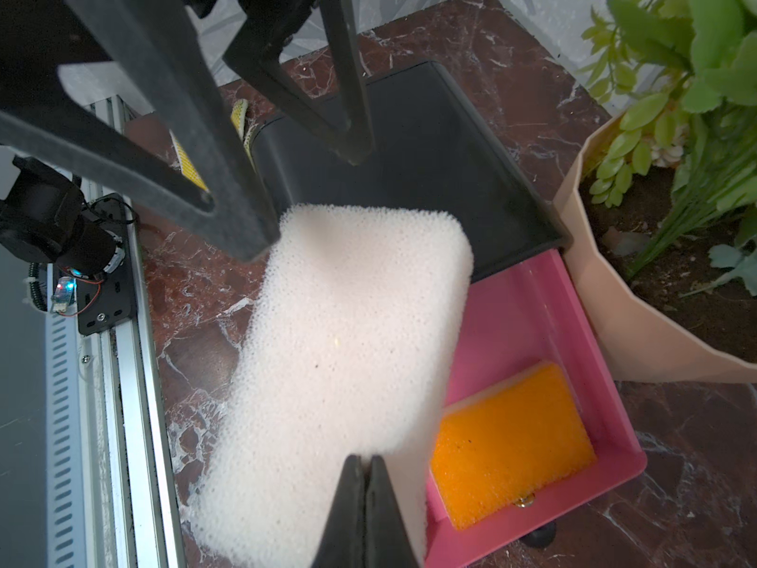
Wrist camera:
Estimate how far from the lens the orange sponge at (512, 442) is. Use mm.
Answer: 228
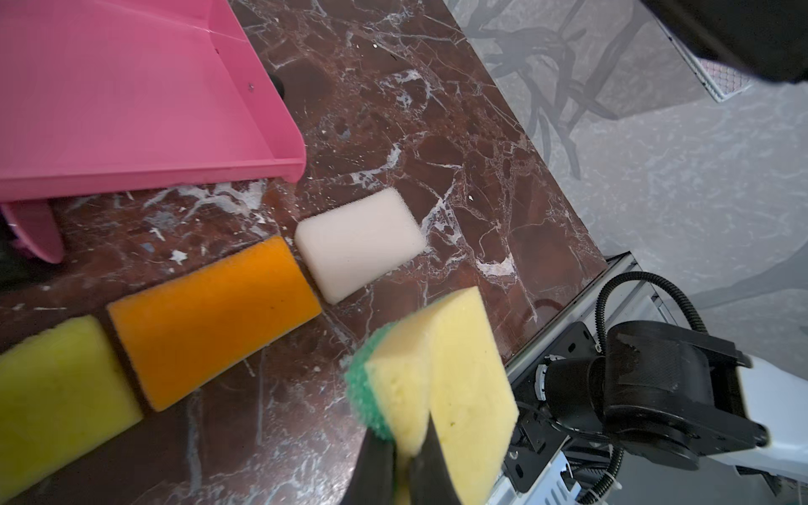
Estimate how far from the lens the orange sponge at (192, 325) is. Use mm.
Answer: 193
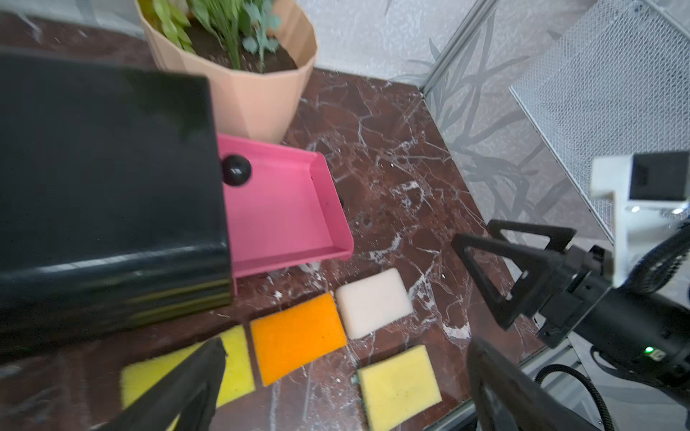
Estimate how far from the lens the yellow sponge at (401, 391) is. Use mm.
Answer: 335
